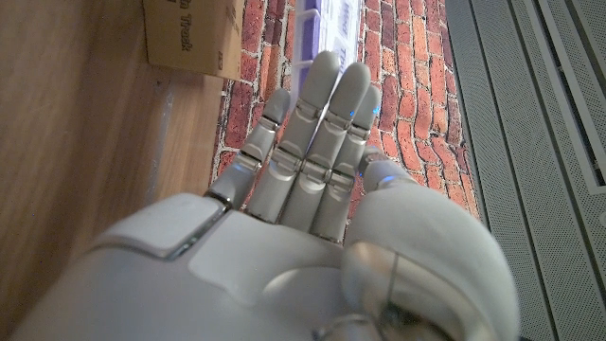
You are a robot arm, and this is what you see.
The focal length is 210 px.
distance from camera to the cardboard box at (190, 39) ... 22.1 cm.
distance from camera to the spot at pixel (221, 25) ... 23.8 cm.
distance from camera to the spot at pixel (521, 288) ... 109.1 cm.
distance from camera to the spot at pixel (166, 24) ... 21.3 cm.
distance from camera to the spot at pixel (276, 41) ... 65.8 cm.
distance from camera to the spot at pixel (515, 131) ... 114.2 cm.
